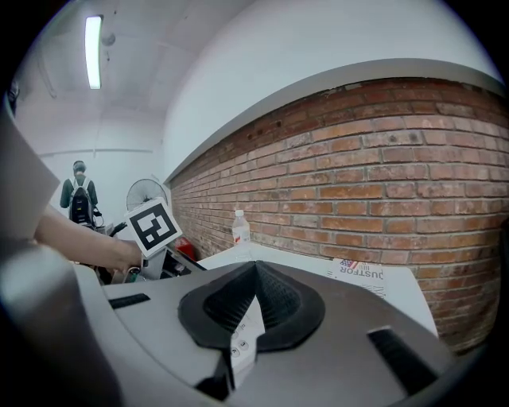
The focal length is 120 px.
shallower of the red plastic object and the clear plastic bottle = clear plastic bottle
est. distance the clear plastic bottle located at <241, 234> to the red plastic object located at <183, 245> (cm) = 114.7
